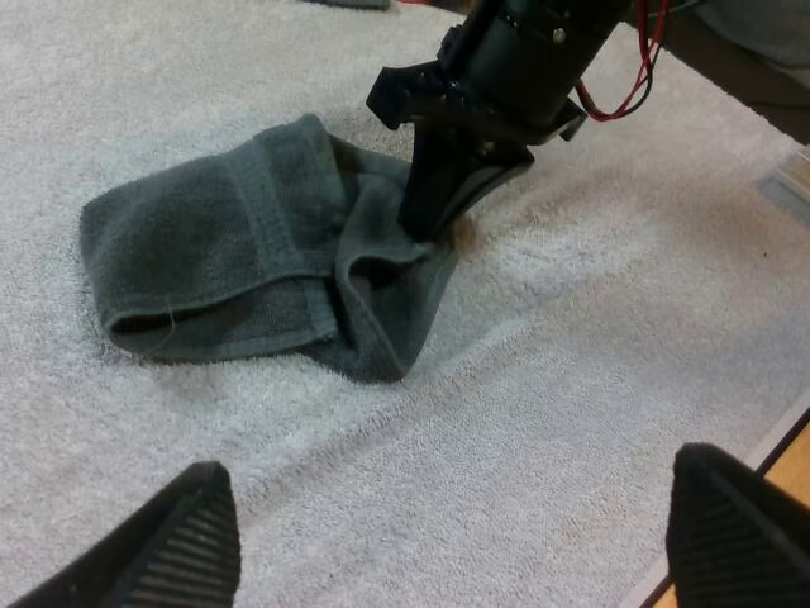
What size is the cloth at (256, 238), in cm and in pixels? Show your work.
Actual size ≈ 20.2 cm
Edge pixels: (81, 220), (453, 259)
Apparent size = √((453 − 81)² + (259 − 220)²) = 374 px
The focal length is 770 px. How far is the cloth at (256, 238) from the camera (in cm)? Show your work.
Distance = focal length × actual size / apparent size = 770 × 20.2 / 374 = 41.6 cm
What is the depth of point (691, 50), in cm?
123.2
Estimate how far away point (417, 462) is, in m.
0.372
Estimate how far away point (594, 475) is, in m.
0.388
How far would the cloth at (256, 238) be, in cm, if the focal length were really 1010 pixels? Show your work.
Distance = focal length × actual size / apparent size = 1010 × 20.2 / 374 = 54.6 cm
